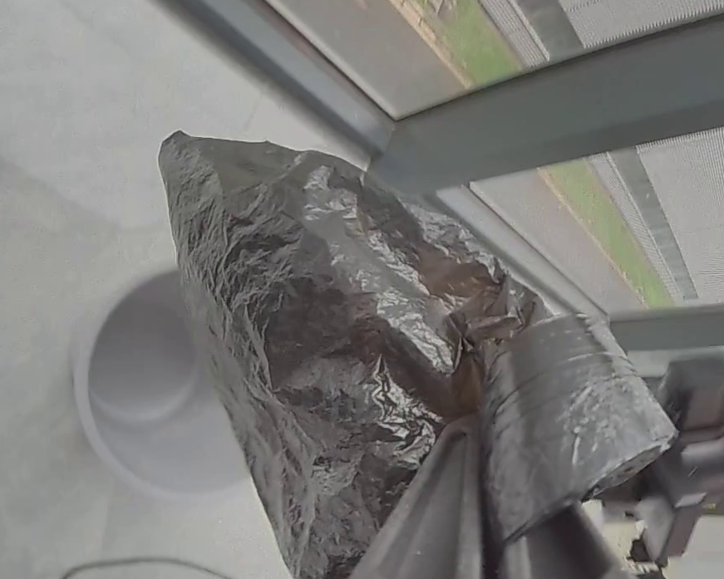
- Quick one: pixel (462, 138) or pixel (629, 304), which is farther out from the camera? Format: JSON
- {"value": "pixel (629, 304)"}
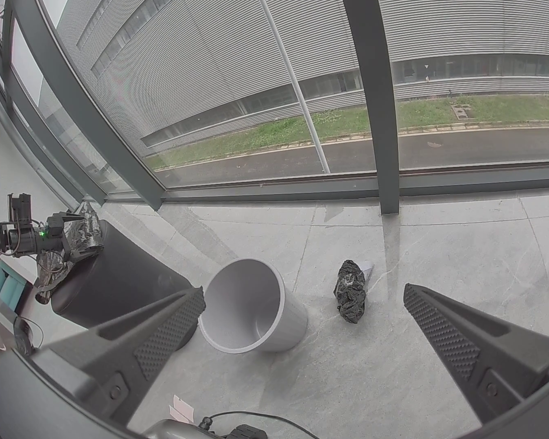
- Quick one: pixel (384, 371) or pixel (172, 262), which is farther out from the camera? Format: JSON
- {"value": "pixel (172, 262)"}
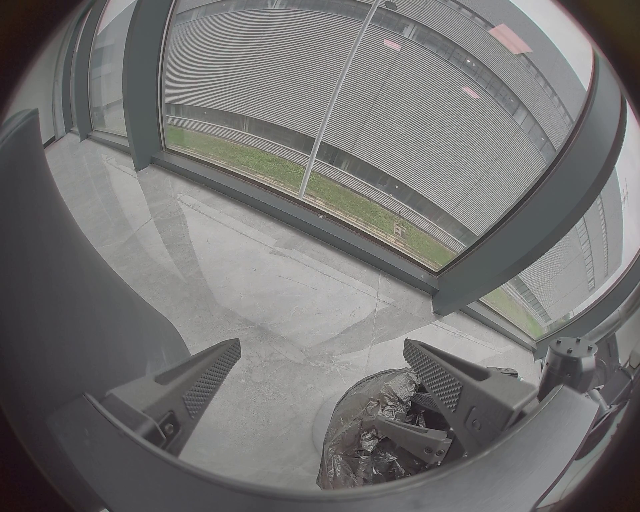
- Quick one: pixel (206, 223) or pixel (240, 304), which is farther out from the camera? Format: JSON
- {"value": "pixel (206, 223)"}
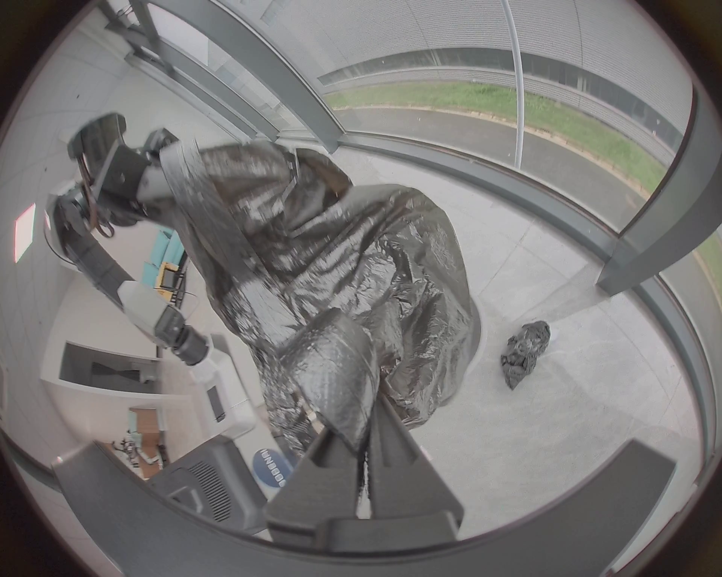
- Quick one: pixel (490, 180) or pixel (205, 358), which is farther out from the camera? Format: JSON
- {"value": "pixel (490, 180)"}
